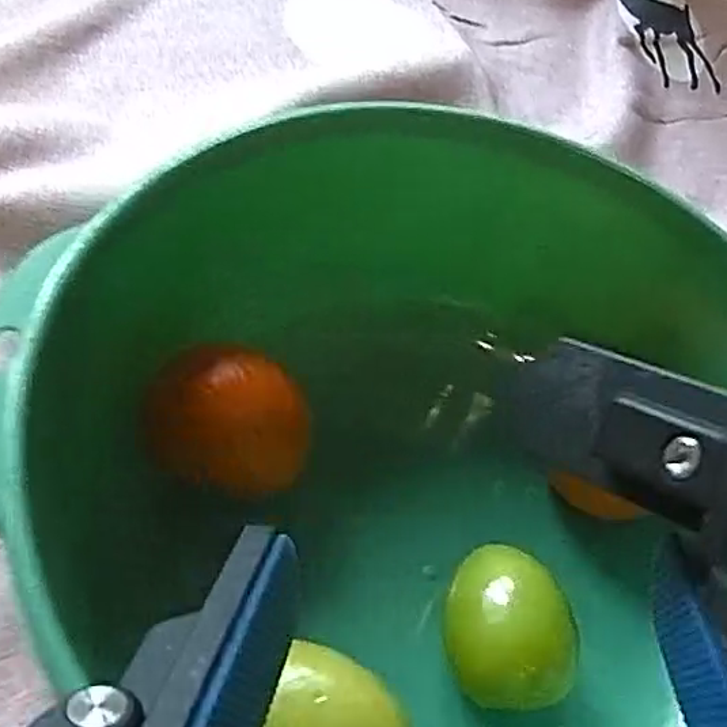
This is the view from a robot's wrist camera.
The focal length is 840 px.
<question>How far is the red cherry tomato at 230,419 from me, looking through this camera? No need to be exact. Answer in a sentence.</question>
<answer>The depth is 7 inches.</answer>
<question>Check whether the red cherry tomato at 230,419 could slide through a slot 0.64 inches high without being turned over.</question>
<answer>No</answer>
